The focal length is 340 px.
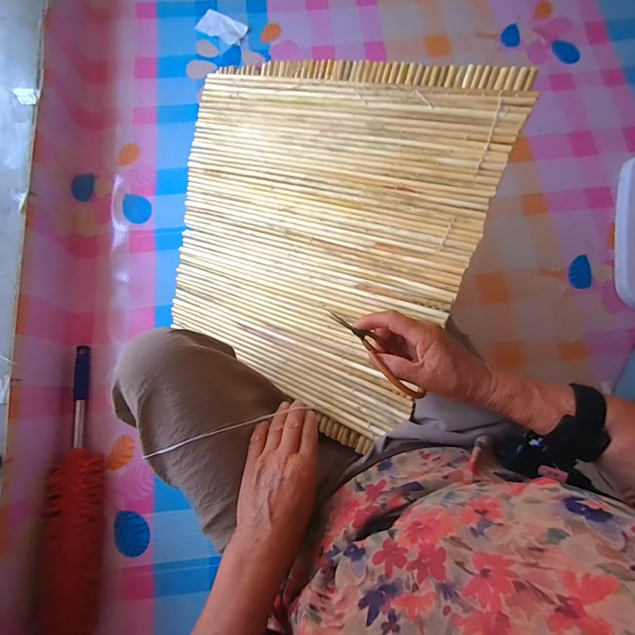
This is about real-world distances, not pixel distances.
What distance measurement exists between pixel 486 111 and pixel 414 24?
0.848 meters

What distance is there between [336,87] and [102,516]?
86.0cm

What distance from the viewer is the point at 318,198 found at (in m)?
0.454

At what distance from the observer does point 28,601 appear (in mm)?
582

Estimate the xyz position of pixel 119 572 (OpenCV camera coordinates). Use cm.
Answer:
(-39.5, 50.8, 67.5)

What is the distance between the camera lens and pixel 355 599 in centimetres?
23.4

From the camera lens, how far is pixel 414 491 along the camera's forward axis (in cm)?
30.9

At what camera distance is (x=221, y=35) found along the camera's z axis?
0.927 metres

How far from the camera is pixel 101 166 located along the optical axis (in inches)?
33.04

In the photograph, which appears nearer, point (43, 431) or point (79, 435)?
point (43, 431)

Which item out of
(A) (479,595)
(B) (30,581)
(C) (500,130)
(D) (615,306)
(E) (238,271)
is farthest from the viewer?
(D) (615,306)

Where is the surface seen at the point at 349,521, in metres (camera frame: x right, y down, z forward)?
(0.029, 0.187, 0.312)

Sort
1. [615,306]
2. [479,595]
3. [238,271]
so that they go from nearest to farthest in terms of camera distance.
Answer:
[479,595] < [238,271] < [615,306]

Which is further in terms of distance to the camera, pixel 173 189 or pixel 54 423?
pixel 173 189

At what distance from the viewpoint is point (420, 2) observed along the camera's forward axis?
0.960 m

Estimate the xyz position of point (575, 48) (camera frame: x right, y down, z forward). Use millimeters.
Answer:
(663, -688, 889)

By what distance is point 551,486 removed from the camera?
24.3 cm

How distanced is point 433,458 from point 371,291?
198mm

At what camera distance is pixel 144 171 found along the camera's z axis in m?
0.841

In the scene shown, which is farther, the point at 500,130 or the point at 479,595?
the point at 500,130

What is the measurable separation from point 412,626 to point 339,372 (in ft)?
0.878

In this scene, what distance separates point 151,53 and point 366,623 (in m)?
1.218

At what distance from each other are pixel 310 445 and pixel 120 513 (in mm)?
574
